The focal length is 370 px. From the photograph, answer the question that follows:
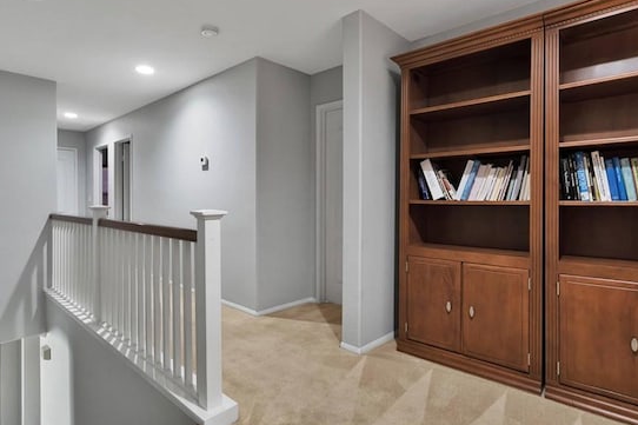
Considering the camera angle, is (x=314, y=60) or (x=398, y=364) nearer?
(x=398, y=364)

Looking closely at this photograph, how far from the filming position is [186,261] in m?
1.91

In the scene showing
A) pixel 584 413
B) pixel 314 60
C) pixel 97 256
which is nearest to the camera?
pixel 584 413

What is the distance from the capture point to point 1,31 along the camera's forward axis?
9.60ft

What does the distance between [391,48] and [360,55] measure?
41cm

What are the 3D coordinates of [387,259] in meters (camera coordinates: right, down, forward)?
(0.53, 0.36, 2.85)

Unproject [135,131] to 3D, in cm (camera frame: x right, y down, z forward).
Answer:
(-259, -115, 537)

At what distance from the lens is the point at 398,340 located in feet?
8.70

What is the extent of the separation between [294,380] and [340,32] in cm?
252

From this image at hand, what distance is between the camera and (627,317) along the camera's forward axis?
1773 mm

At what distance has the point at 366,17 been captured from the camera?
2.60 metres

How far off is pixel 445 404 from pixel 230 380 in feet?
4.04

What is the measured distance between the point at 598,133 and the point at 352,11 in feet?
5.68

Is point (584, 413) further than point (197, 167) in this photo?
No

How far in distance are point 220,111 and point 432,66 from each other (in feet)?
7.28

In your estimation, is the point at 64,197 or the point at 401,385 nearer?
the point at 401,385

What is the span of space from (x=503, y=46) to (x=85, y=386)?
3.87m

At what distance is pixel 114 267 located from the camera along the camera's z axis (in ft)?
8.77

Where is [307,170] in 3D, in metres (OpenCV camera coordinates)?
(-0.11, -0.44, 3.89)

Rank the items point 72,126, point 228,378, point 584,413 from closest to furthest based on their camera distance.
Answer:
point 584,413
point 228,378
point 72,126

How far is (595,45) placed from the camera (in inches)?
83.8

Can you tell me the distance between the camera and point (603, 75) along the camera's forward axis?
2.09 m

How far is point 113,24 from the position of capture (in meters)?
2.81
